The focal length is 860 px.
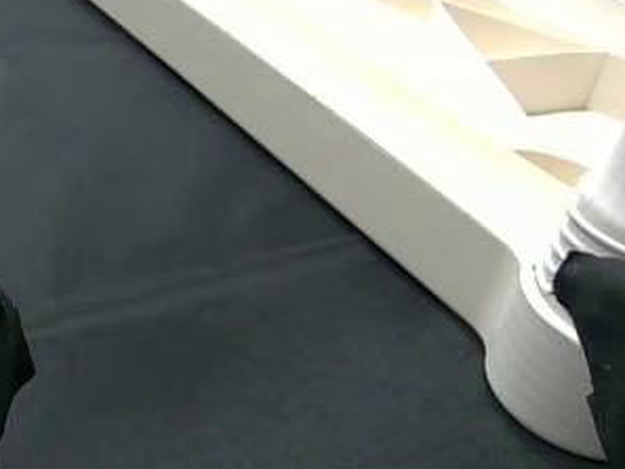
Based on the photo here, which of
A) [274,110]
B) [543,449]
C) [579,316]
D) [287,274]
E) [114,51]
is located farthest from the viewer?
[114,51]

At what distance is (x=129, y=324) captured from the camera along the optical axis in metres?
0.242

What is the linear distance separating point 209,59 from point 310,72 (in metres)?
0.053

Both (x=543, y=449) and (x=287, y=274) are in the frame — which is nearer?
(x=543, y=449)

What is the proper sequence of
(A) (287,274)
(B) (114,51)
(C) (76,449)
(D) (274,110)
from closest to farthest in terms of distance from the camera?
1. (C) (76,449)
2. (A) (287,274)
3. (D) (274,110)
4. (B) (114,51)

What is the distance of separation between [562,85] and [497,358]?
24.4 cm

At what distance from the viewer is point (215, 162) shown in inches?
13.42

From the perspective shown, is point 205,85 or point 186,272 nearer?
point 186,272

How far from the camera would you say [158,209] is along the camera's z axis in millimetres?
300

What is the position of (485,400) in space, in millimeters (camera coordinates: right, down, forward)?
(49, 48, 254)

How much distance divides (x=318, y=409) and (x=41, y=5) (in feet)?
1.020

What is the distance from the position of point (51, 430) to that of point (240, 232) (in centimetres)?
11.7

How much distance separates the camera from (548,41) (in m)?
0.493

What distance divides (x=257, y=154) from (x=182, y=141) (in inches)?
1.26

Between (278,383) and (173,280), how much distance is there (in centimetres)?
5.2

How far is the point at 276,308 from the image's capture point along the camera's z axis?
26.8 centimetres

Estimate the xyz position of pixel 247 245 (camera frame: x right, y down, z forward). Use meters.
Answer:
(-0.023, 0.004, 0.294)

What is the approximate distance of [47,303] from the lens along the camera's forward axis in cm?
24.0

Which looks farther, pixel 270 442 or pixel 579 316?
pixel 270 442

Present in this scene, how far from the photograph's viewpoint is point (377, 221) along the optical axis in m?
0.315

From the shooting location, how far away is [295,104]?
1.128ft

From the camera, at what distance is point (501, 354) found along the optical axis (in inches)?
10.14

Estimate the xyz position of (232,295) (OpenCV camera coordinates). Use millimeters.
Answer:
(-25, 19, 267)
